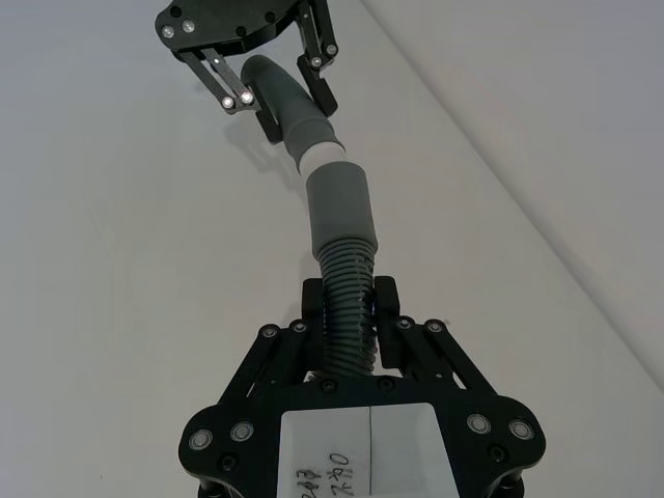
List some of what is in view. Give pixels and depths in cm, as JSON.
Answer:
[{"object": "wider cuff", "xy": [339, 213], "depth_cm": 17.7}]

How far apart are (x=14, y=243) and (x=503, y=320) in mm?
350

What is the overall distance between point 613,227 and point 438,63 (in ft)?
0.759

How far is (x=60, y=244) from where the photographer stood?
0.269 metres

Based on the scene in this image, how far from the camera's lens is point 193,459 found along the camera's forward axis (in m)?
0.097

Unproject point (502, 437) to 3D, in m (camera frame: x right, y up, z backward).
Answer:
(0.042, -0.046, -0.100)

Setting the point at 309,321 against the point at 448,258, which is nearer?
the point at 309,321

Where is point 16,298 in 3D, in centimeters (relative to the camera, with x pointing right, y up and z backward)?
(-19.6, -3.0, -24.8)

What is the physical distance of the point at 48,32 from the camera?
36.4cm

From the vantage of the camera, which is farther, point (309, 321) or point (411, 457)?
point (309, 321)

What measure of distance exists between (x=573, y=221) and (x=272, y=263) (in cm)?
25.5

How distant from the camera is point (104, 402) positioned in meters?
0.225

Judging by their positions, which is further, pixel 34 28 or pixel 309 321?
pixel 34 28

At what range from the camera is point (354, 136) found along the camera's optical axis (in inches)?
14.95

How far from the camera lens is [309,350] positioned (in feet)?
0.487

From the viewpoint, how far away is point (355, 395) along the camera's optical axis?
0.110 metres

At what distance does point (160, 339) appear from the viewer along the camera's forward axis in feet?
0.811

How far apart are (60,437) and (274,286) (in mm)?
143
